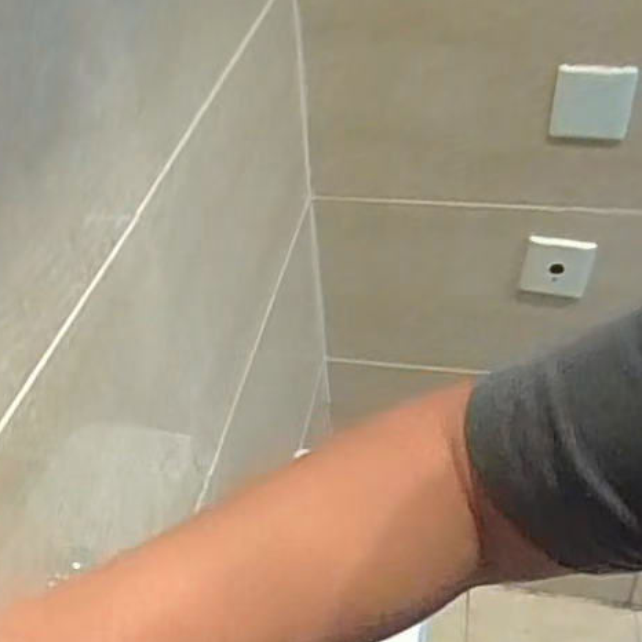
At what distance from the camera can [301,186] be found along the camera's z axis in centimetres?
105.1

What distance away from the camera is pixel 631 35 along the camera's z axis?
89.0 centimetres

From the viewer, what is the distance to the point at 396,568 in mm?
346

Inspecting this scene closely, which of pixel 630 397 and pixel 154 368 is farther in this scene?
pixel 154 368

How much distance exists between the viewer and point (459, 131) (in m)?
0.99

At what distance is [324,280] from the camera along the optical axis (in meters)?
1.21

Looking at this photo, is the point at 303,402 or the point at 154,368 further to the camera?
the point at 303,402

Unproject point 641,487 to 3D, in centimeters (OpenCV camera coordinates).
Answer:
(11.6, 6.0, 30.7)

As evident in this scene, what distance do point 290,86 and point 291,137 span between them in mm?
69

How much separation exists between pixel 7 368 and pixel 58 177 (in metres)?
0.11

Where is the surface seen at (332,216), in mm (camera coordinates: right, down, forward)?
(16, -140, 1111)

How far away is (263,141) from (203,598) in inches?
25.86

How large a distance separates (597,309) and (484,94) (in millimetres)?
350

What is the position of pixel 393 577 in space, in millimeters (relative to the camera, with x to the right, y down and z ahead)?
(30, 105, 345)

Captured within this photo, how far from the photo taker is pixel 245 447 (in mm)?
1287

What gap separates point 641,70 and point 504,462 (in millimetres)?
714

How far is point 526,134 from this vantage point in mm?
979

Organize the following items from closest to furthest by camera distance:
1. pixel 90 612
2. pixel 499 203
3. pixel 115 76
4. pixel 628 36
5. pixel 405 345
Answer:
pixel 90 612 < pixel 115 76 < pixel 628 36 < pixel 499 203 < pixel 405 345

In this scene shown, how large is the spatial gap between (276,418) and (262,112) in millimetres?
565

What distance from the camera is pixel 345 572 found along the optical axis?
338mm

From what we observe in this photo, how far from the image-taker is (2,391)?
1.326 ft

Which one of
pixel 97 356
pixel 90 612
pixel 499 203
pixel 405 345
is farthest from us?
pixel 405 345

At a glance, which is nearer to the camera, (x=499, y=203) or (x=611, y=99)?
(x=611, y=99)
